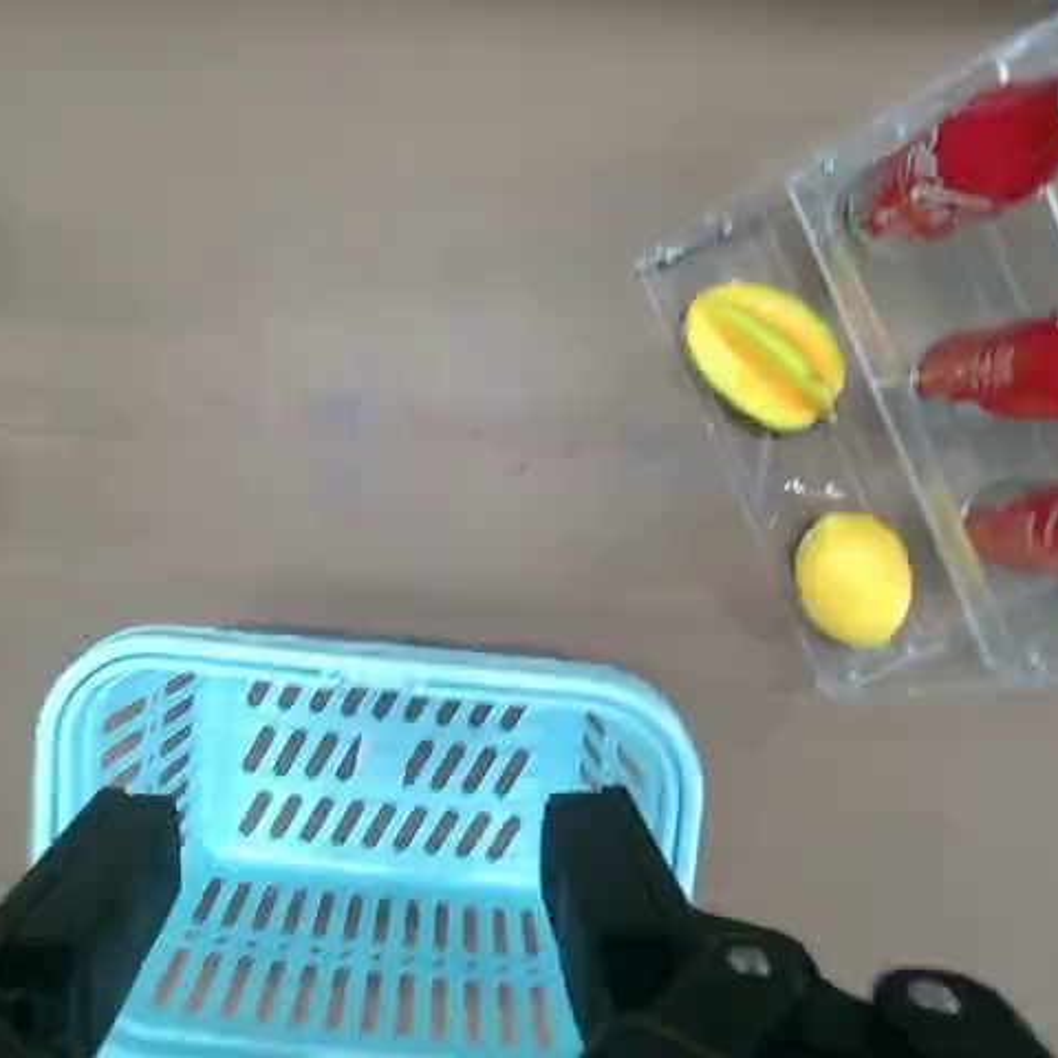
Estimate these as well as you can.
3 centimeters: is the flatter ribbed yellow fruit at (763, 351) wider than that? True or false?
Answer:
True.
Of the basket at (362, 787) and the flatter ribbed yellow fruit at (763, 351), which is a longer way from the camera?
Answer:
My answer is the basket.
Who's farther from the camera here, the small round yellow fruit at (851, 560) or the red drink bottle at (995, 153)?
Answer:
The small round yellow fruit, it's more distant.
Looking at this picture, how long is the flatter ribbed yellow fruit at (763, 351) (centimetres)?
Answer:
Maybe 10.7 centimeters.
